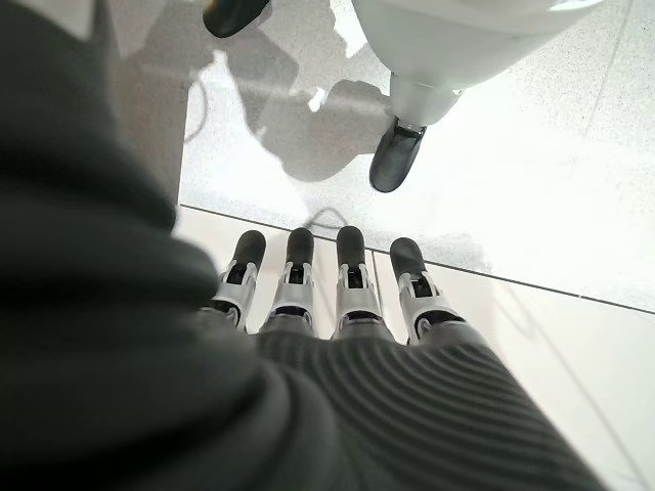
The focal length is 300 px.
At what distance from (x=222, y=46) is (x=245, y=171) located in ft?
0.695

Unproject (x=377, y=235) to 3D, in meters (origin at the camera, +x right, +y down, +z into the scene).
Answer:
(0.137, -0.019, 0.552)

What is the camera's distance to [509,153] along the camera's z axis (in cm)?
49.2

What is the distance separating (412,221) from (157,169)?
0.497m

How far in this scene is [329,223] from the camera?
562 millimetres

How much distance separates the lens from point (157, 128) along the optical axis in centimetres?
58.6

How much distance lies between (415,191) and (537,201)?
0.192 meters

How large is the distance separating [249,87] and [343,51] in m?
0.169

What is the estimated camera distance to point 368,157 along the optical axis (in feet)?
1.727

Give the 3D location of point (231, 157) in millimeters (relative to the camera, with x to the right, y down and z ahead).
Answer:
(-130, -167, 573)

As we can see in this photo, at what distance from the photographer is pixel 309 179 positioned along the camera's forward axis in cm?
55.4

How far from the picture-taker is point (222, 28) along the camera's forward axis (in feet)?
1.623

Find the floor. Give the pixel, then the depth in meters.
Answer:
(531, 174), 0.491 meters

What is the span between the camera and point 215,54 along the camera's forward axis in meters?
0.537

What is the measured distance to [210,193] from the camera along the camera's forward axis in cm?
59.4
